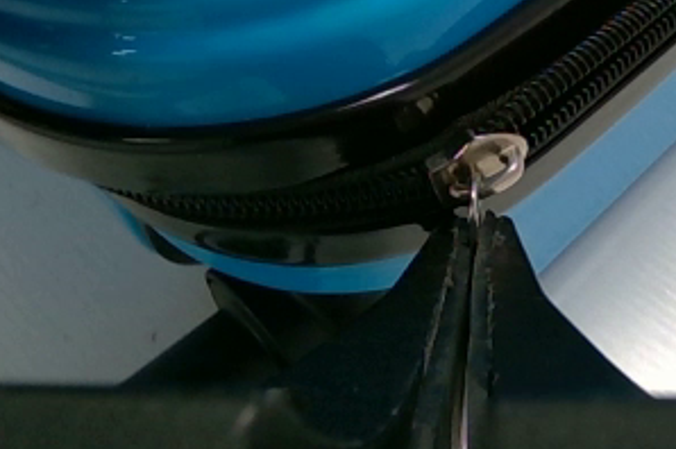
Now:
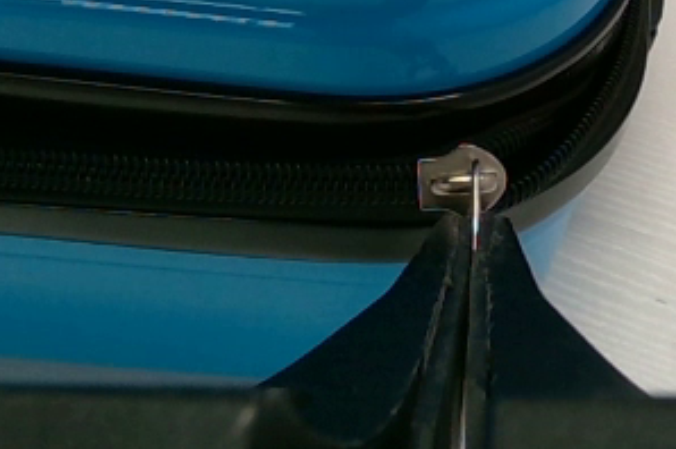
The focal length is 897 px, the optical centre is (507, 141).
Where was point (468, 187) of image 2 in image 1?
moved
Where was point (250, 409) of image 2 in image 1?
on the gripper
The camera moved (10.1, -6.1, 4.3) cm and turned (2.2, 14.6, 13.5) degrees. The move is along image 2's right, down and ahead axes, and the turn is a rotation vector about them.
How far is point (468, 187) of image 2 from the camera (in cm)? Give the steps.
Match in image 1: it moved, so can't triangulate
Depth ≈ 14.8 cm
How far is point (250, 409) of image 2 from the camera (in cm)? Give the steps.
Match in image 1: it moves with the camera, so can't triangulate
Depth ≈ 3.6 cm
